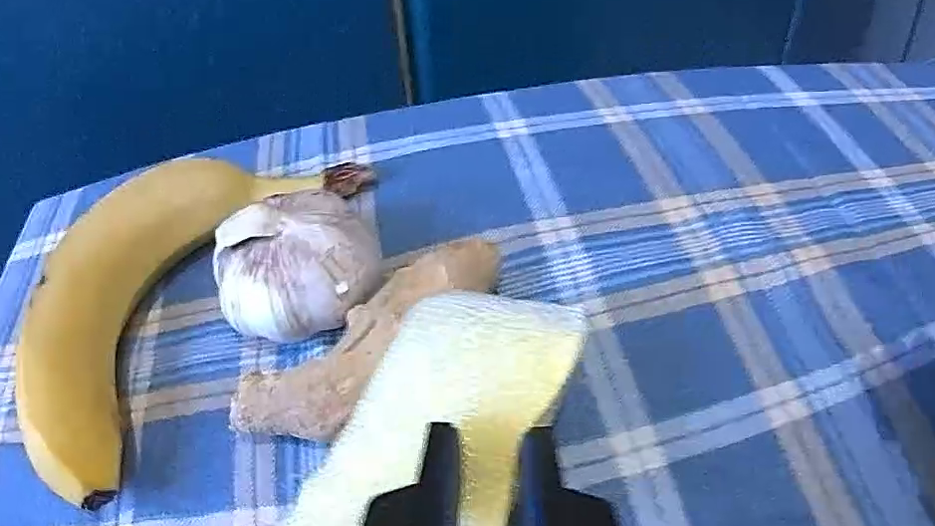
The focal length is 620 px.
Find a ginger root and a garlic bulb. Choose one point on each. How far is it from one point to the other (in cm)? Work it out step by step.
Ginger root: pixel (312, 400), depth: about 15.7 cm
Garlic bulb: pixel (297, 266), depth: about 17.2 cm
Gap in the image plane: about 3.7 cm
Depth gap = 17.2 - 15.7 = 1.5 cm
Distance = sqrt(gap in the image plane^2 + depth gap^2) = sqrt(3.7^2 + 1.5^2) = 4.0 cm
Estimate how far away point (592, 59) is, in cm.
51.2
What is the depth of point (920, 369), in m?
0.168
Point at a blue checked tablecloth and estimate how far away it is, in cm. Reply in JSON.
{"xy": [760, 221], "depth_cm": 21.6}
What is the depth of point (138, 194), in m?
0.198
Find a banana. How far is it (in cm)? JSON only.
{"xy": [93, 311], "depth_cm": 17.2}
